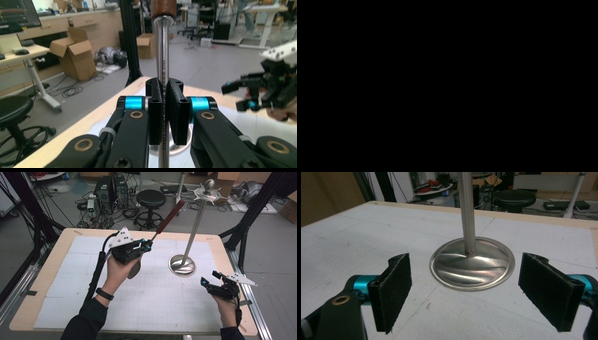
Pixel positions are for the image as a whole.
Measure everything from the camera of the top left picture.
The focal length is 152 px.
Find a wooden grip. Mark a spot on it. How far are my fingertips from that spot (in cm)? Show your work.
Where the fingertips would meet: at (162, 92), depth ≈ 11.2 cm
Wooden grip: at (162, 8), depth ≈ 9.1 cm
Forward = object depth − fingertip depth = 9.1 − 11.2 = -2.1 cm
Right of the fingertips ≈ -0.2 cm
Down from the fingertips ≈ -5.2 cm
Total distance = √(forward² + right² + down²) = √((-2.1)² + (-0.2)² + (-5.2)²) = 5.6 cm
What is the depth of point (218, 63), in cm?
240.1
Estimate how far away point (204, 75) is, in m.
2.08
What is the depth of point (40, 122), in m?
1.44
